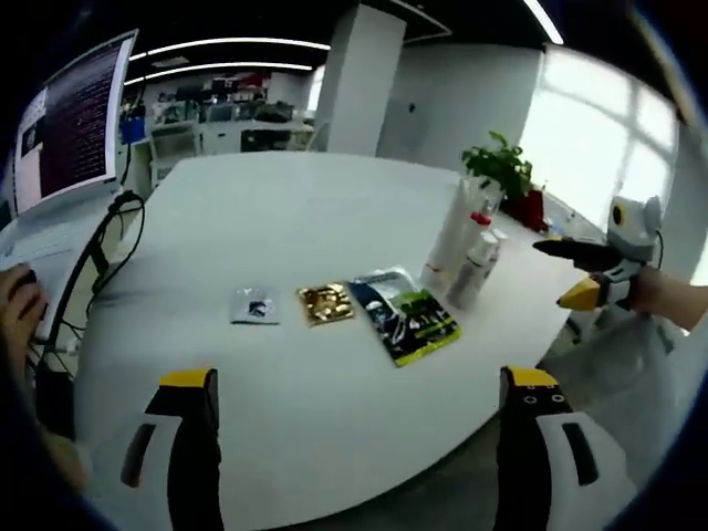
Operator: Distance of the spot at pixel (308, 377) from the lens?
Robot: approximately 8.6 inches
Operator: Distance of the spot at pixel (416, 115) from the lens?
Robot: approximately 111.9 inches
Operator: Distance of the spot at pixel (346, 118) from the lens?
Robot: approximately 100.0 inches
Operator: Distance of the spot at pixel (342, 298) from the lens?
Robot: approximately 12.6 inches
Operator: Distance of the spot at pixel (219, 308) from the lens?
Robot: approximately 10.2 inches
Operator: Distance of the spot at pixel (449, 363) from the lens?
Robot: approximately 10.3 inches
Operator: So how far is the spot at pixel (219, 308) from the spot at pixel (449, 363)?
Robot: approximately 11.8 inches
